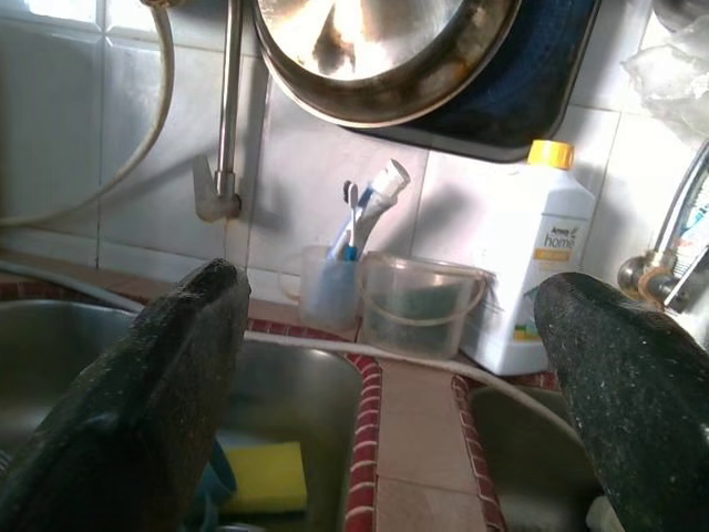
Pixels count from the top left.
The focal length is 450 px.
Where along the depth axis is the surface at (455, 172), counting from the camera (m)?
About 0.498 metres.
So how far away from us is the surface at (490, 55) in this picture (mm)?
Looks like 402 millimetres.
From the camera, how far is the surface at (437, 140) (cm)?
The depth is 47.3 centimetres.
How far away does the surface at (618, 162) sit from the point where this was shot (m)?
The depth is 0.480 metres.
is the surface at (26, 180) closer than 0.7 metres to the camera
yes
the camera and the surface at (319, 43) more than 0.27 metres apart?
yes
